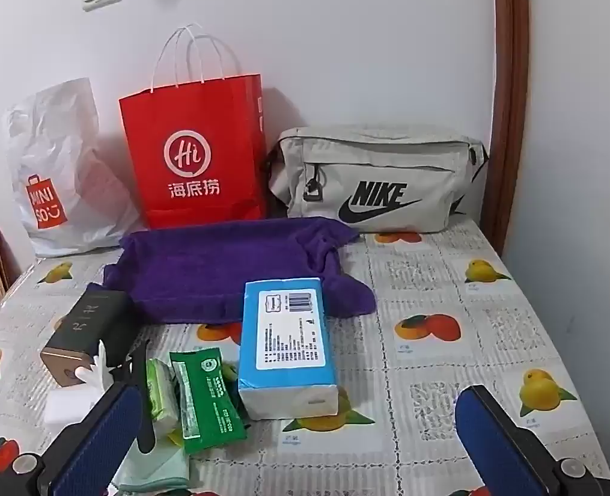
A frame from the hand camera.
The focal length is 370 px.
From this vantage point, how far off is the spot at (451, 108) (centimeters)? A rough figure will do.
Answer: 69 cm
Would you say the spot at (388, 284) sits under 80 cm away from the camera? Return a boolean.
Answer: true
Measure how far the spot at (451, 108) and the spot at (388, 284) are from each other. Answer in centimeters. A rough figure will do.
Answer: 42 cm
